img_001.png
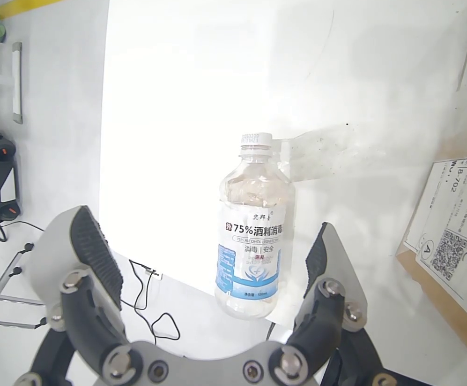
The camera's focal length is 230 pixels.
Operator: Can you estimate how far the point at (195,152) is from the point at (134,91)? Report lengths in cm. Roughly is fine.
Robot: 12
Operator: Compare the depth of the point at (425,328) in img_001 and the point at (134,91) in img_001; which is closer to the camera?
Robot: point at (425,328) in img_001
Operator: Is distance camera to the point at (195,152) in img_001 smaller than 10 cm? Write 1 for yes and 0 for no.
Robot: 0
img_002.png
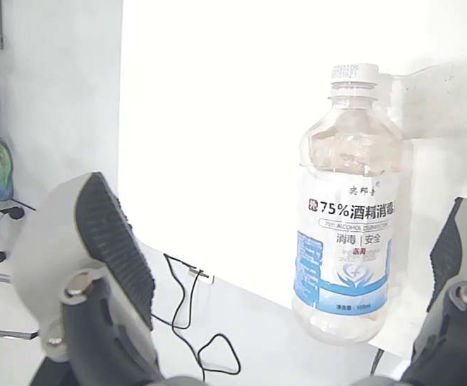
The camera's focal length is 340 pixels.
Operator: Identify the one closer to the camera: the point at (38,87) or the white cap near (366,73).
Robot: white cap near (366,73)
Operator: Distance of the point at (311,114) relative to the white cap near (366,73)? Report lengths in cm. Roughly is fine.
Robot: 7
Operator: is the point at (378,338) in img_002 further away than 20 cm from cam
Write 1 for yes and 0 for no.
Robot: 1
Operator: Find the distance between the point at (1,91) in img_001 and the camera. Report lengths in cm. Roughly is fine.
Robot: 134
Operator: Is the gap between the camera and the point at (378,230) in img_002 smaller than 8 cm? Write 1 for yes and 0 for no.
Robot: 0
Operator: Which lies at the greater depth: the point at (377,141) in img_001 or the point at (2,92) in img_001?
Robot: point at (2,92) in img_001
